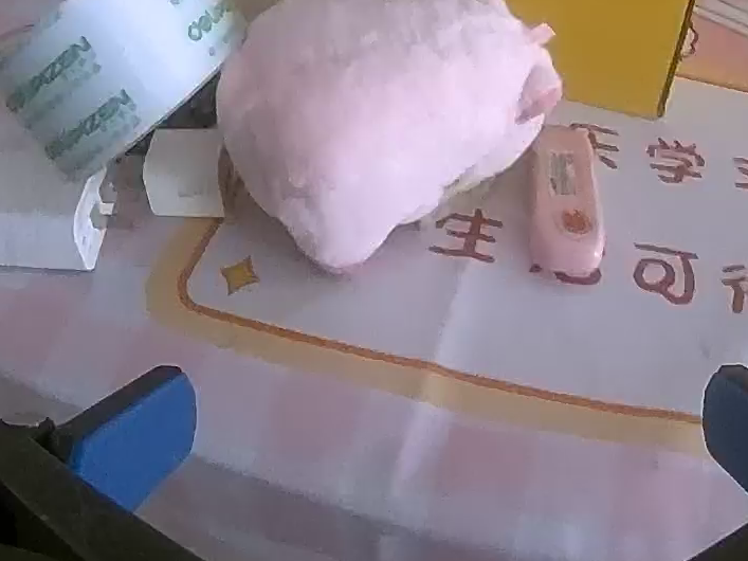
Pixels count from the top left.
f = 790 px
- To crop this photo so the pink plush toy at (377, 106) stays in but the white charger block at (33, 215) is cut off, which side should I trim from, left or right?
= left
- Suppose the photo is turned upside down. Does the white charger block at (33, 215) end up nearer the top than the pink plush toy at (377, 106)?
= yes
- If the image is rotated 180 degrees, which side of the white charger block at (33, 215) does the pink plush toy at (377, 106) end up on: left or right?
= left
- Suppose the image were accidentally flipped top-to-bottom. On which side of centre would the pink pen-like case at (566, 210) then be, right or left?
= right
